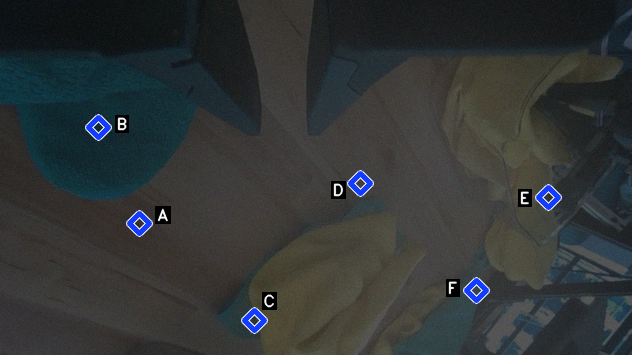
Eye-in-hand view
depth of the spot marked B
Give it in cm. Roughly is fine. 20
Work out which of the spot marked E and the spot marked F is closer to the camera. spot marked E
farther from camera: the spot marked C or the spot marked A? spot marked C
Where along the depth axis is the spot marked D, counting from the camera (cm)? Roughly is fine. 35
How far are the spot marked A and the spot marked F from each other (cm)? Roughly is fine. 54
